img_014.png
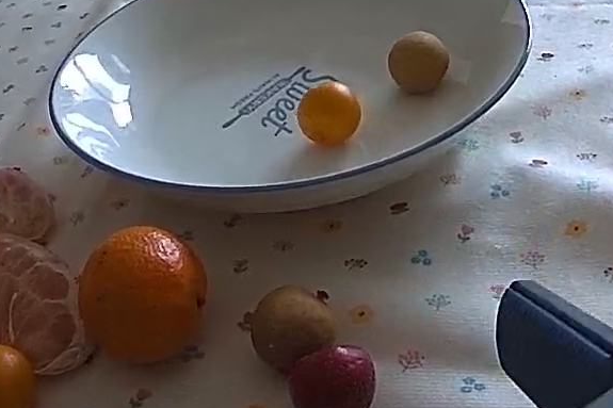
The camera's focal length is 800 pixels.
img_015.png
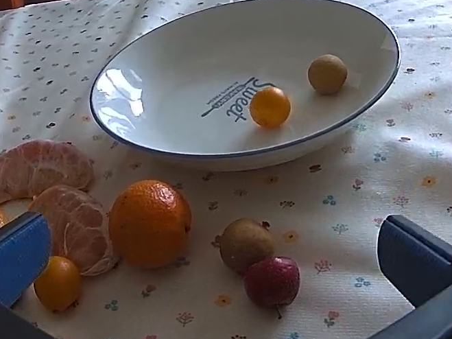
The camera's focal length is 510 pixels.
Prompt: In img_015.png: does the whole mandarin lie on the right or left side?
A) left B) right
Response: A)

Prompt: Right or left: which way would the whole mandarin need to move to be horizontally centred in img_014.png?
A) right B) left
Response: A)

